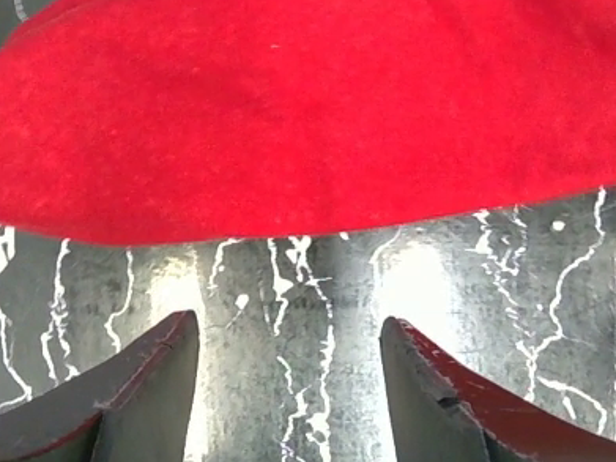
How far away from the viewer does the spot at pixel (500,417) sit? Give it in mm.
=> 86
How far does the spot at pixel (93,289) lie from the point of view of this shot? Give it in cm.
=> 30
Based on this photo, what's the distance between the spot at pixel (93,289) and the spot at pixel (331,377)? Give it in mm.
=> 124
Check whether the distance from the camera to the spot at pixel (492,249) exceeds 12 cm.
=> Yes.
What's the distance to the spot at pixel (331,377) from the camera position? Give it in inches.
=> 12
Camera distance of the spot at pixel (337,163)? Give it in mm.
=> 276
